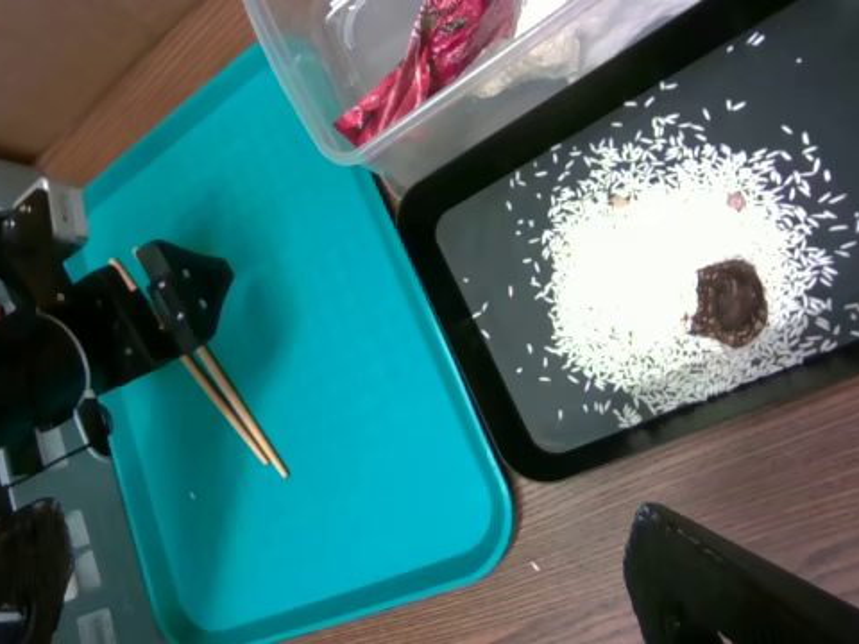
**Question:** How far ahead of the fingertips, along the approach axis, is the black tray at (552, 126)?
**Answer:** 281 millimeters

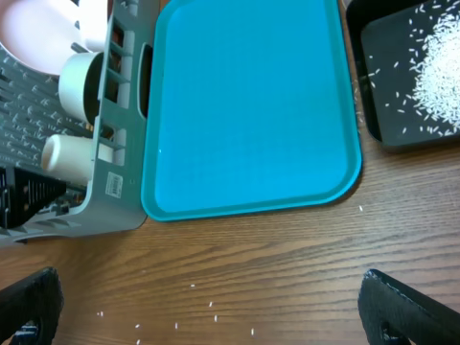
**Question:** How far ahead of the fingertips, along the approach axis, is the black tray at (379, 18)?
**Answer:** 331 millimeters

